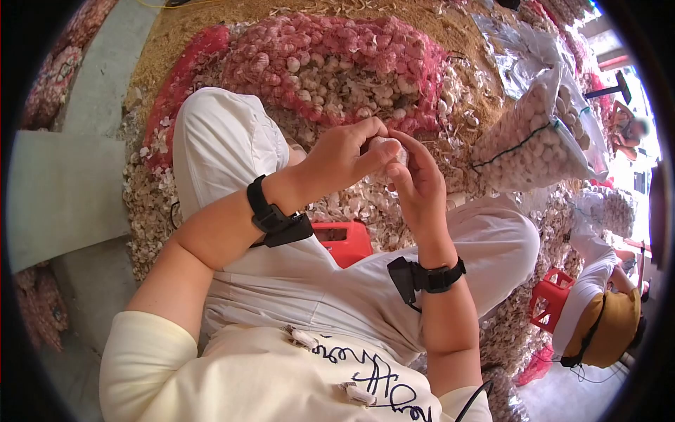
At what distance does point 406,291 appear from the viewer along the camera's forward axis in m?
0.290

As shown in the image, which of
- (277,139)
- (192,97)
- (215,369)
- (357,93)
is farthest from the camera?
(357,93)

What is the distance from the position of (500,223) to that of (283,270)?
395mm

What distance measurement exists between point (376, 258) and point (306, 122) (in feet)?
1.729

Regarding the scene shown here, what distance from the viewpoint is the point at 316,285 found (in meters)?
0.322

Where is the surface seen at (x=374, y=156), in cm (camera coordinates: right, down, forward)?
(4.0, -6.3, 22.4)

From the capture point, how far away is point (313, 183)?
0.246 m

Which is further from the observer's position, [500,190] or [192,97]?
[500,190]

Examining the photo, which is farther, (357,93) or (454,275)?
(357,93)

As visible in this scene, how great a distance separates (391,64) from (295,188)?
510 mm

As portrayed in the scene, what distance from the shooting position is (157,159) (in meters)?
0.597

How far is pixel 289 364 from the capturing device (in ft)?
0.501

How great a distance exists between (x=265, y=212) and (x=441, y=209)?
0.689ft

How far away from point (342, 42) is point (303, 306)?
66.3 centimetres

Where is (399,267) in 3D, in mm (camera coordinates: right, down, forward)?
(87, 71, 284)

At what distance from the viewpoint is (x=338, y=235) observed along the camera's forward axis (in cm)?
66.7

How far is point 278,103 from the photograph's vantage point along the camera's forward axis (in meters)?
0.606

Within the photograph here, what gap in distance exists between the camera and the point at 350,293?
32.6cm

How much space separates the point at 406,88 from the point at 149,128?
1.020 meters

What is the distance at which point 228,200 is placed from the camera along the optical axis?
248mm

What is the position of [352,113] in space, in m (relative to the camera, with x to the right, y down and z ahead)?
(0.050, -0.318, 0.627)

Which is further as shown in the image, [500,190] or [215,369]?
[500,190]

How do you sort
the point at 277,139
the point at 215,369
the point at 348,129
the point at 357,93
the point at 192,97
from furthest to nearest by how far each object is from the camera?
the point at 357,93 > the point at 277,139 > the point at 192,97 > the point at 348,129 > the point at 215,369
